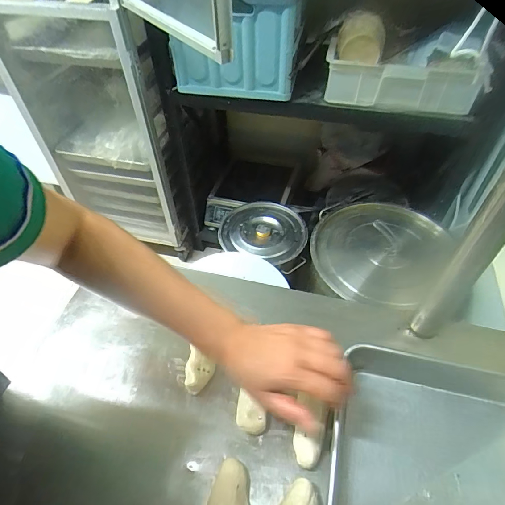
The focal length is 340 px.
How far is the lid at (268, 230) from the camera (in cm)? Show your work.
Edge pixels: (217, 235), (308, 235)
Actual size ≈ 33.5 cm
Apparent size = 308 - 217 = 91 px
Depth = focal length × actual size / apparent size = 340 × 33.5 / 91 = 125.2 cm
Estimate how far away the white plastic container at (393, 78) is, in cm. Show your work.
Edge pixels: (326, 60), (481, 88)
Actual size ≈ 42.9 cm
Apparent size = √((481 - 326)² + (88 - 60)²) = 158 px
Depth = focal length × actual size / apparent size = 340 × 42.9 / 158 = 92.3 cm
